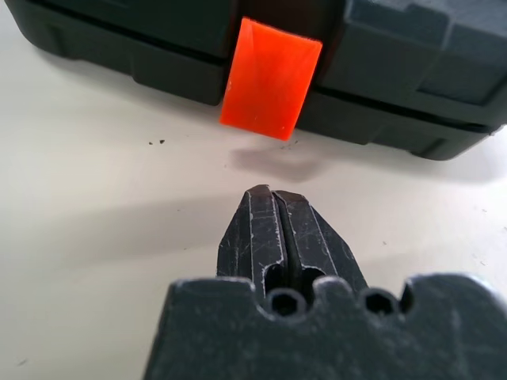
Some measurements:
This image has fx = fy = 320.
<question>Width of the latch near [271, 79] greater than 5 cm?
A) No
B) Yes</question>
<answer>A</answer>
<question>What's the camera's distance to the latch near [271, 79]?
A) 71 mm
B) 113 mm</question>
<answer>B</answer>
